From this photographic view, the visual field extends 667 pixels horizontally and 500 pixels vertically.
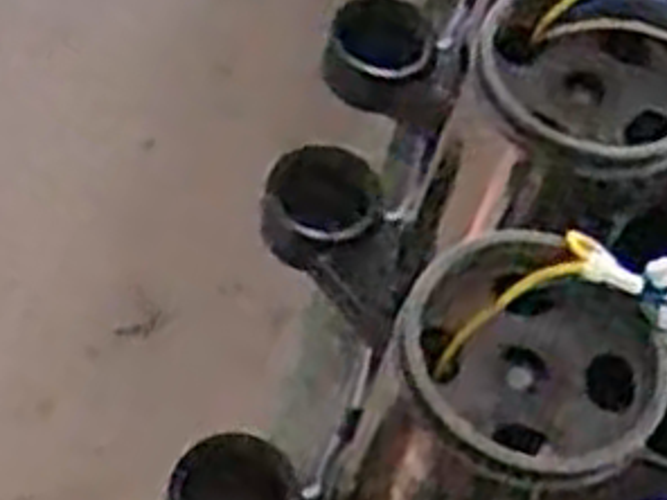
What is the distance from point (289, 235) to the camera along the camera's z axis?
0.71 m

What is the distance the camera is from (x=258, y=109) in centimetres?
179.5

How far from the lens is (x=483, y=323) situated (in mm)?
532

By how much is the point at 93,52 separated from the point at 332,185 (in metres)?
1.24

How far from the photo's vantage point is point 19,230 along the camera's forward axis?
5.537ft

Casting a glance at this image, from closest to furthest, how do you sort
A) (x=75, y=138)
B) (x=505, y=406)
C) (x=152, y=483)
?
(x=505, y=406)
(x=152, y=483)
(x=75, y=138)

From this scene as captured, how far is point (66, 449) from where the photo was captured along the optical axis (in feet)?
5.09

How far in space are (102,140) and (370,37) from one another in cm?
104.6

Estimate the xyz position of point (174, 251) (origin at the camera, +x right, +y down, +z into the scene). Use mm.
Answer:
(-179, 1, 1689)

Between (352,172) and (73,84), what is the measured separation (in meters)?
1.20

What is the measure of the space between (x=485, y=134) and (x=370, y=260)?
13.9cm

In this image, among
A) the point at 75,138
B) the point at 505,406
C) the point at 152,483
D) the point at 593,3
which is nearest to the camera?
the point at 505,406

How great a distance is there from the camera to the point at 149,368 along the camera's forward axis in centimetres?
159.8

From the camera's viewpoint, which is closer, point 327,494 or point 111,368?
point 327,494

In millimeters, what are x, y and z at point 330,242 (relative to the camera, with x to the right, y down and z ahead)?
(-2, -4, 702)

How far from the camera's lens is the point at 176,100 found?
1.81 metres

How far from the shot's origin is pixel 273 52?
5.965 ft

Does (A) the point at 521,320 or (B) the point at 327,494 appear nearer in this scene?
(A) the point at 521,320

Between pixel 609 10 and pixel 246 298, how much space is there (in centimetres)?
107.4

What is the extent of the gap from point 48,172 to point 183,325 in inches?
10.72

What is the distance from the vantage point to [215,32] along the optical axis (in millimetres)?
1859

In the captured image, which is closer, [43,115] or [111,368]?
[111,368]

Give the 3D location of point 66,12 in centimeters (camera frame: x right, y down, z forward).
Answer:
(-35.3, -31.5, 196.3)
